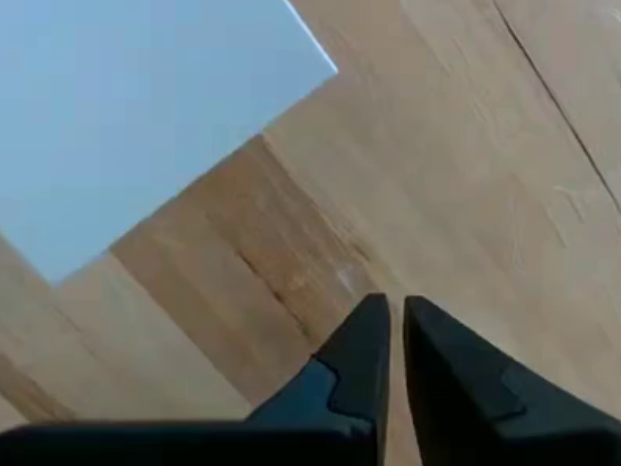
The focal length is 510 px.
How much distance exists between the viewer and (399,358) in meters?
0.097

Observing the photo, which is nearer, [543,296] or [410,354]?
[410,354]

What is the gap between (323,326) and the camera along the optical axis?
0.127 m

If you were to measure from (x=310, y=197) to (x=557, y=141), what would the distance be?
6.3 cm

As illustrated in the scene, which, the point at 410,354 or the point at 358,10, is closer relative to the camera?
the point at 410,354

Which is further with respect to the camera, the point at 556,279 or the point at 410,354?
the point at 556,279

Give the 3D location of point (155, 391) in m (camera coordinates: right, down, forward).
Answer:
(-0.038, 0.040, 0.129)

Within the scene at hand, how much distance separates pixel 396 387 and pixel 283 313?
0.036 meters

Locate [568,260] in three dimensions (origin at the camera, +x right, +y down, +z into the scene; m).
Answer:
(0.067, 0.007, 0.126)

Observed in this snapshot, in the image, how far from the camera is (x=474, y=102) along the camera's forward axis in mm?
118

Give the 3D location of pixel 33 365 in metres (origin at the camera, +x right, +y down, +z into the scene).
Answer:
(-0.066, 0.032, 0.127)

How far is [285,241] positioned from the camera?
0.124 meters

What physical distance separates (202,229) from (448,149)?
0.062 meters

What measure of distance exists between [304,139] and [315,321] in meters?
0.045

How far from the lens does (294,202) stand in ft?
0.400

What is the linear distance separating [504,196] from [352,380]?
7.6cm

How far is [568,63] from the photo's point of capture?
11.7 cm

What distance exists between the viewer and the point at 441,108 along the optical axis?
0.119m

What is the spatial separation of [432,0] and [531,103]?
34mm

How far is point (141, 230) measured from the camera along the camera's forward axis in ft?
0.402

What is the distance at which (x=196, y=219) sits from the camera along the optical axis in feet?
0.401
